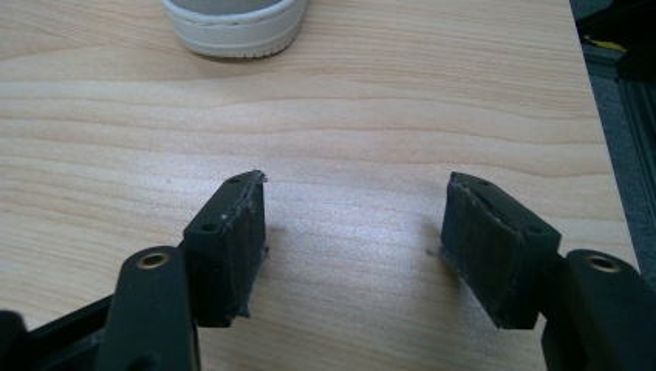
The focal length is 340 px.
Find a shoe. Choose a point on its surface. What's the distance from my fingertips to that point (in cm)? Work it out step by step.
Where the fingertips would meet: pixel (354, 204), depth ≈ 11.2 cm
Shoe: pixel (232, 28), depth ≈ 12.9 cm
Forward = object depth − fingertip depth = 12.9 − 11.2 = 1.7 cm
Right of the fingertips ≈ -4.5 cm
Down from the fingertips ≈ -6.7 cm
Straight-line distance = √(forward² + right² + down²) = √(1.7² + (-4.5)² + (-6.7)²) = 8.2 cm
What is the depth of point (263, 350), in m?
0.092
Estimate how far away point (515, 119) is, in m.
0.133
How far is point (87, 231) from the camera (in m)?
0.108
